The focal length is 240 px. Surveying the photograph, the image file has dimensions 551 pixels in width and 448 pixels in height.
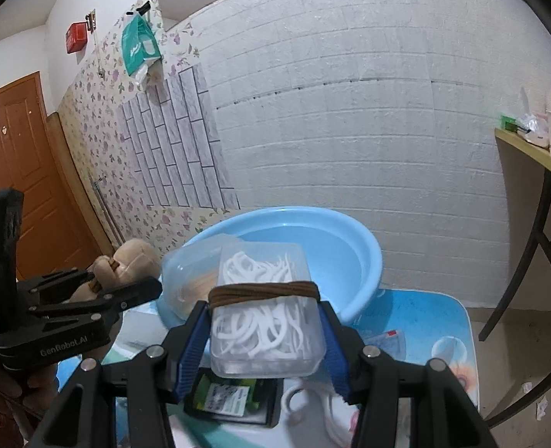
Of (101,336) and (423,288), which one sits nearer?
(101,336)

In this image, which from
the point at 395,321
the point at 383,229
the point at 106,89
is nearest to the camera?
the point at 395,321

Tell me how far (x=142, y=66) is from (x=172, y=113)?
9.86 inches

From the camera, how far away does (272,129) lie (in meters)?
0.702

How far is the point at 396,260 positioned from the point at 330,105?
0.540m

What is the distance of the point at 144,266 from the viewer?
160 mm

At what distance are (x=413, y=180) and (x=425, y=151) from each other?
92 millimetres

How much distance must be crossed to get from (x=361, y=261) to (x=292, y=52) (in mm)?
608

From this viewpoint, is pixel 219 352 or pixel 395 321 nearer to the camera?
pixel 219 352

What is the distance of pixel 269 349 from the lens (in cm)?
9.7

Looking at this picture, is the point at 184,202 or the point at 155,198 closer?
the point at 184,202

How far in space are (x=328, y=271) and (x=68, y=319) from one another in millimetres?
300

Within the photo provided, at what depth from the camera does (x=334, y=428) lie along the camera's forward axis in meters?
0.149

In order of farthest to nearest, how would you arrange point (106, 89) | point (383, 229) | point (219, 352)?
point (106, 89) → point (383, 229) → point (219, 352)

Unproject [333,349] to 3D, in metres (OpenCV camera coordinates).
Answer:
(0.024, 0.050, 0.083)

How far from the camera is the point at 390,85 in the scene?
0.488 metres

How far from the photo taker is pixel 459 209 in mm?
551

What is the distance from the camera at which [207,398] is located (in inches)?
6.95

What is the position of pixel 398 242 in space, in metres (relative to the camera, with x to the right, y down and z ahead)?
(0.406, 0.055, 0.703)

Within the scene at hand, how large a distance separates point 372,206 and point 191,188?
737mm

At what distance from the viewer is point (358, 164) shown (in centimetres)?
64.4

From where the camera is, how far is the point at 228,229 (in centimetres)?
35.5

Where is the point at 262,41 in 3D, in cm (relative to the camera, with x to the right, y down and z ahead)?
(-3.1, -54.7, 54.9)
